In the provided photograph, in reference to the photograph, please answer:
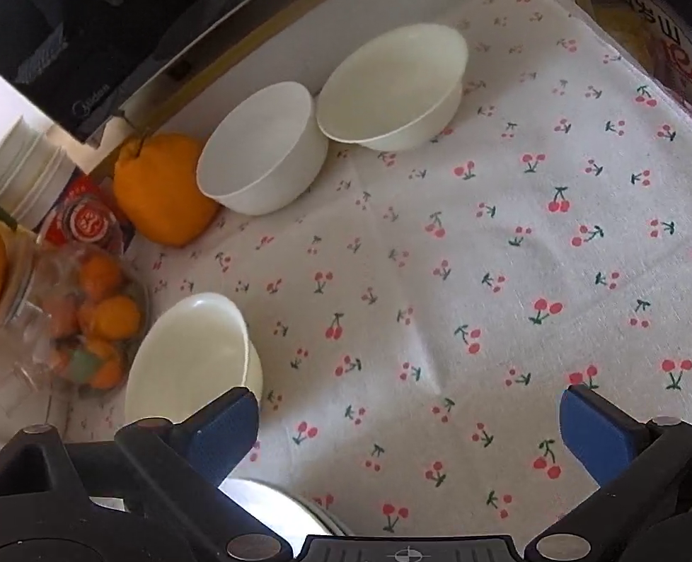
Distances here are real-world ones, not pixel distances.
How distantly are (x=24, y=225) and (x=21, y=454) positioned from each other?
0.423 meters

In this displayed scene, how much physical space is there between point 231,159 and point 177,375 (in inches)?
7.04

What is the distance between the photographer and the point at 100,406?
1.402 ft

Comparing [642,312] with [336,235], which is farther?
[336,235]

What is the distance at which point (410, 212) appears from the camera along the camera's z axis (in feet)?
1.097

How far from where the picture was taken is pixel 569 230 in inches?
10.47

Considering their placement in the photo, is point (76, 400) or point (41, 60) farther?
point (76, 400)

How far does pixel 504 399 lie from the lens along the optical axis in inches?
9.61

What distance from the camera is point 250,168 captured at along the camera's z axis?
421 mm

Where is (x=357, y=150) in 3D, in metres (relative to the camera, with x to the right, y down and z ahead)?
(0.008, -0.099, 0.391)

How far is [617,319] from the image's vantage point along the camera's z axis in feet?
0.744

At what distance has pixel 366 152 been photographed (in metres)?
0.385

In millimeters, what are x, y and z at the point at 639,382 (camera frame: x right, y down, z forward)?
(132, 47, 211)

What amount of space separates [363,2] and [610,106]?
0.248m

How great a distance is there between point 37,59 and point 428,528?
42.5 cm

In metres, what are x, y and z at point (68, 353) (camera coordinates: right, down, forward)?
(-0.235, 0.061, 0.399)

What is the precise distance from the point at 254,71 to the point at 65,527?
1.494ft

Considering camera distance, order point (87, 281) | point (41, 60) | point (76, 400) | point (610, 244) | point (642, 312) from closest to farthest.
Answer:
point (642, 312)
point (610, 244)
point (41, 60)
point (87, 281)
point (76, 400)

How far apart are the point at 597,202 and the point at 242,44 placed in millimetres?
330

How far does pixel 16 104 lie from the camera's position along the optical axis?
16.13 inches

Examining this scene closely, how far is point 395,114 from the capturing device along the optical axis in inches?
15.31

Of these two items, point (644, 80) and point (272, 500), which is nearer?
point (272, 500)

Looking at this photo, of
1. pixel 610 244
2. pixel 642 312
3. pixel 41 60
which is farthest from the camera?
pixel 41 60
